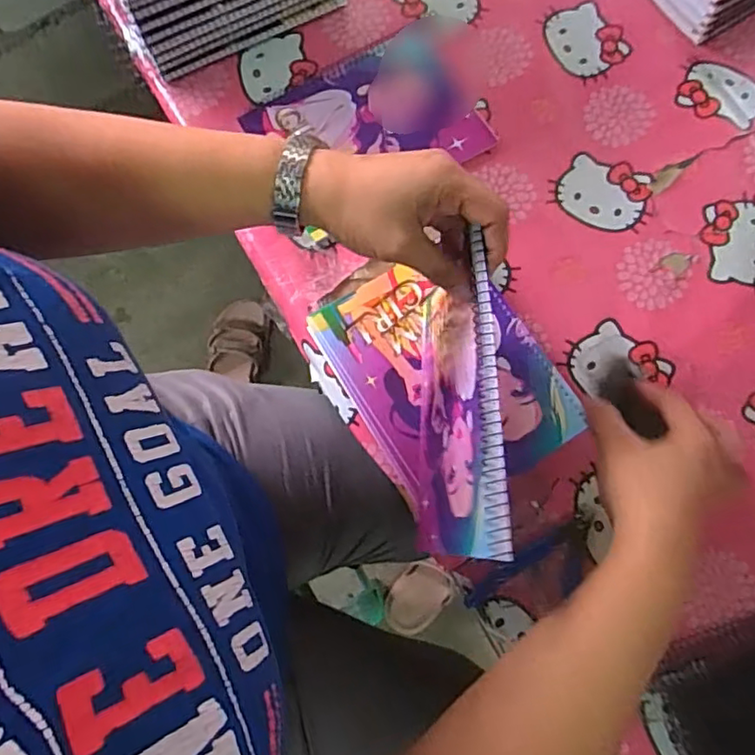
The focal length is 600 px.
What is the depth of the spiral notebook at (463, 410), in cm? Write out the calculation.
Endpoints: (469, 224), (493, 561)
Physical size ~ 23.7 cm
Size in the image = sqrt((493 - 469)**2 + (561 - 224)**2) = 338 px
Depth = focal length * physical size / size in the image = 600 * 23.7 / 338 = 42.1 cm
